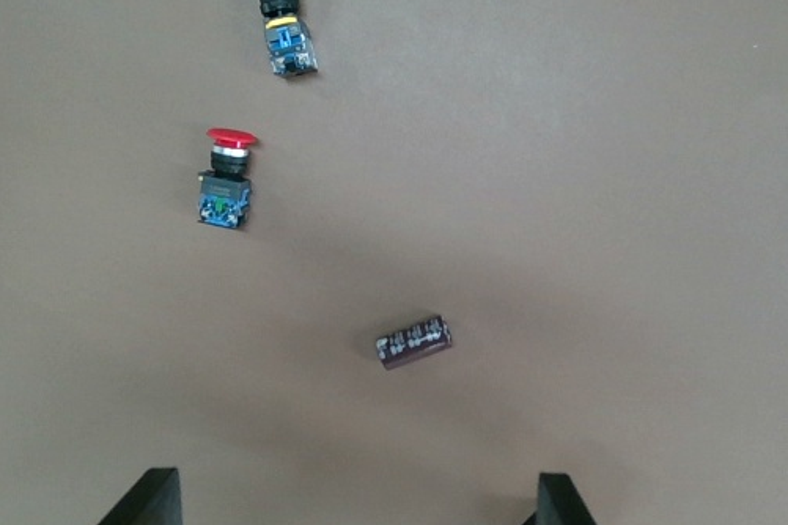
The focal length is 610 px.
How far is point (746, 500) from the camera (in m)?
0.564
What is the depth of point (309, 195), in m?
0.523
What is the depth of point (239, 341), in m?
0.553
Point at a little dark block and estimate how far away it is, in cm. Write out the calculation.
Location: (423, 338)
Edges: (378, 356), (448, 329)
Size in pixels = √((448 - 378)² + (356 - 329)²) = 75 px
Physical size ≈ 6.5 cm
Depth = focal length × physical size / size in pixels = 610 × 6.5 / 75 = 52.9 cm
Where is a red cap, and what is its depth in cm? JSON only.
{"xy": [231, 139], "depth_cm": 48.2}
